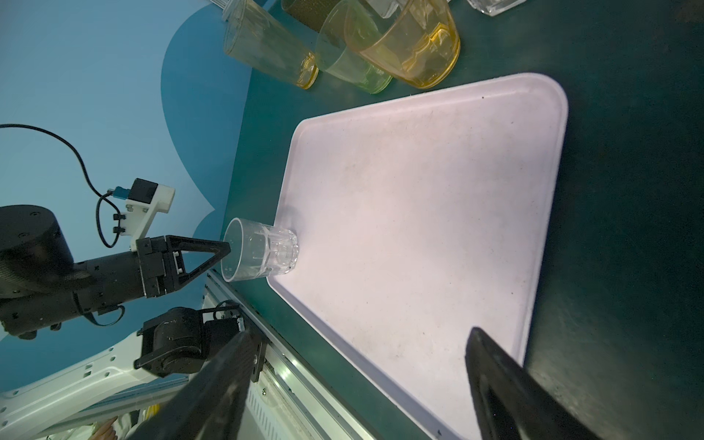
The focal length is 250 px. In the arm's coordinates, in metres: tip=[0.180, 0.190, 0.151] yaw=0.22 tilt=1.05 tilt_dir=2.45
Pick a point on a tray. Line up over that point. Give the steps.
Tray: at (419, 187)
Where the gripper would land: (485, 311)
Error right in the picture ≈ -0.047 m
Error up in the picture ≈ 0.106 m
Picture right, in the arm's axes = (cos(yaw), sin(yaw)) = (cos(0.22), sin(0.22)) = (0.976, 0.218)
Picture up, in the arm's axes = (-sin(yaw), cos(yaw)) = (-0.218, 0.976)
Move = error right × picture right + error up × picture up = -0.047 × (0.976, 0.218) + 0.106 × (-0.218, 0.976) = (-0.069, 0.093) m
Goal = tip + move = (0.180, 0.190) + (-0.069, 0.093) = (0.111, 0.283) m
Length of the move = √((-0.069)² + 0.093²) = 0.116 m
Lined up already (within 0.02 m)? 0.116 ≥ 0.02, so no
